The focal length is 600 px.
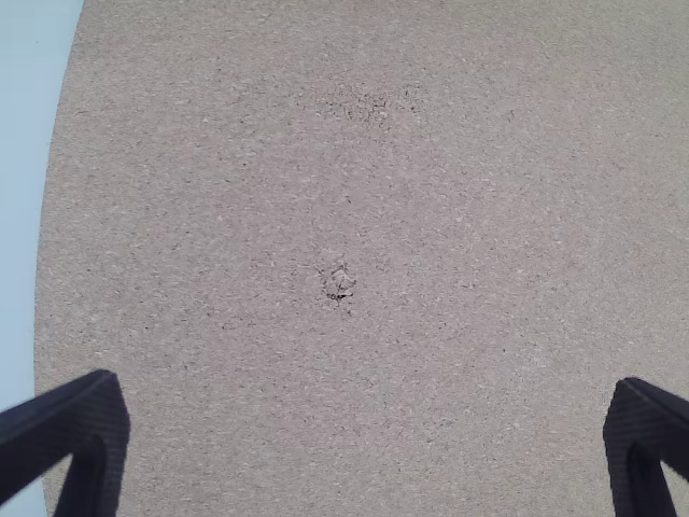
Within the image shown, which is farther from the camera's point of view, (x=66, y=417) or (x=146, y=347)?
(x=146, y=347)

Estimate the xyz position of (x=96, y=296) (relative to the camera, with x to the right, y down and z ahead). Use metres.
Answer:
(-0.103, 0.010, 0.202)

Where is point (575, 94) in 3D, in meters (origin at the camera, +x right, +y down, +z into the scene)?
(0.096, -0.082, 0.253)

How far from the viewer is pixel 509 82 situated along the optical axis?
245mm

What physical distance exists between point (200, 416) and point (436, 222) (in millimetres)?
118

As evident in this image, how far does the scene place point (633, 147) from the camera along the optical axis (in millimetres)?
259

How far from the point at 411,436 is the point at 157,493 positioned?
103 millimetres

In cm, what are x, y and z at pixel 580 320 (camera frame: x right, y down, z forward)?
(9.1, 2.2, 24.5)

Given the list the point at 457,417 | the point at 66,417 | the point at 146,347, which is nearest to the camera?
the point at 66,417

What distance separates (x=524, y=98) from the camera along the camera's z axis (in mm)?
246

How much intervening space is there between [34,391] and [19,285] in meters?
0.042

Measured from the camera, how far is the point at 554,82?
0.823ft

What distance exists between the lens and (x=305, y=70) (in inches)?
8.85

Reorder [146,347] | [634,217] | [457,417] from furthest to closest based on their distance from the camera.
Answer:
[634,217], [457,417], [146,347]

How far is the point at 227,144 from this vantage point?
216 millimetres

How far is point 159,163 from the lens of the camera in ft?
0.689

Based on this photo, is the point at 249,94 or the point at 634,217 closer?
the point at 249,94

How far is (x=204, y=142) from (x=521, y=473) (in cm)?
18.7

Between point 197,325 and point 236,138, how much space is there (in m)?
0.072

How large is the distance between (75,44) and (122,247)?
0.304ft

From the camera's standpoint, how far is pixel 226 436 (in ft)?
0.685

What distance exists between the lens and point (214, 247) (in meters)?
0.213
